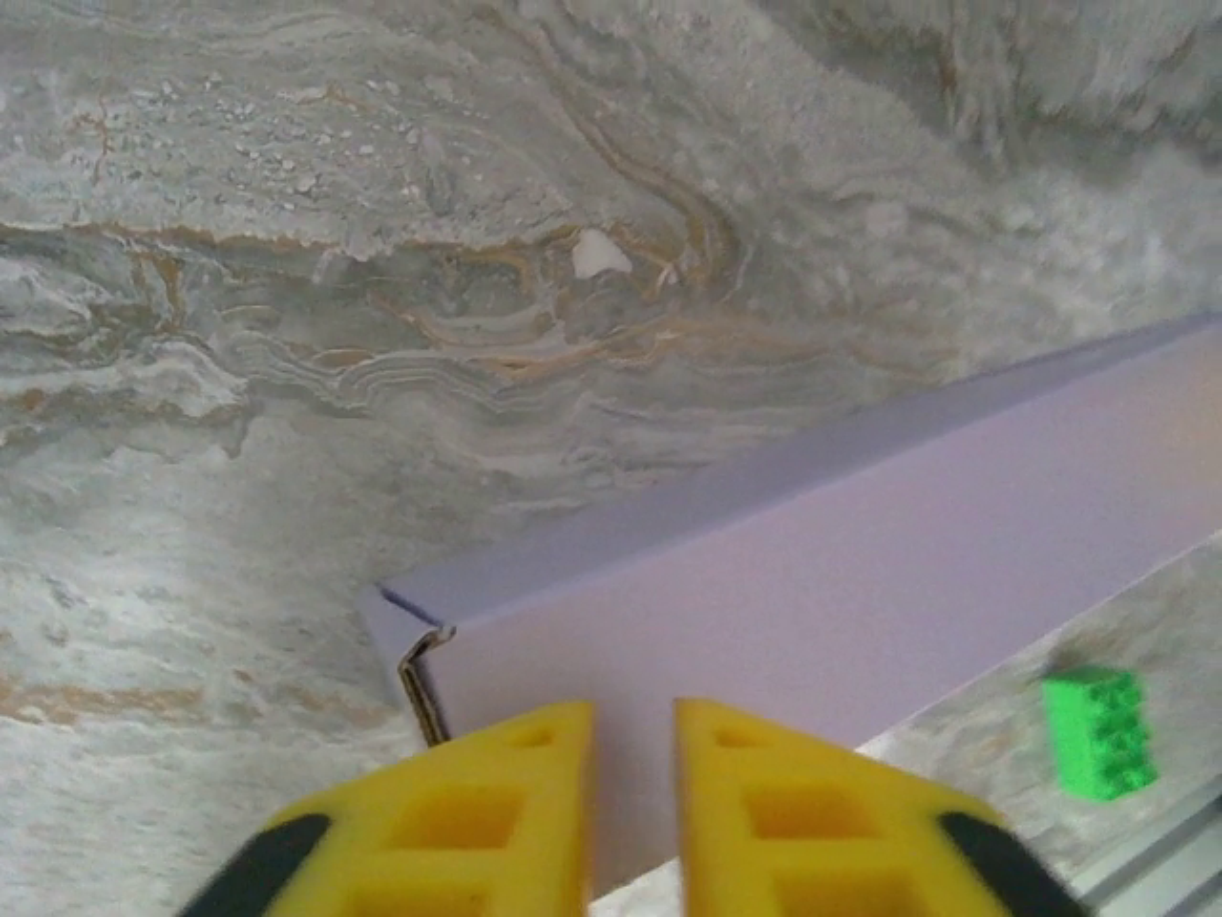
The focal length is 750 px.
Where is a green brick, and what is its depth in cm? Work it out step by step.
Position in the image: (1093, 702)
Opposite edges: (1087, 668), (1112, 799)
Apparent size = sqrt((1112 - 1087)^2 + (799 - 668)^2) = 133 px
Actual size ≈ 5.1 cm
Distance = focal length * actual size / apparent size = 750 * 5.1 / 133 = 28.8 cm
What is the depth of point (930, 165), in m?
0.327
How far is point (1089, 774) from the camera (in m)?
0.303
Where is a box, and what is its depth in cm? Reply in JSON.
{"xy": [825, 581], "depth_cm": 11.3}
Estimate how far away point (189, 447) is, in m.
0.212
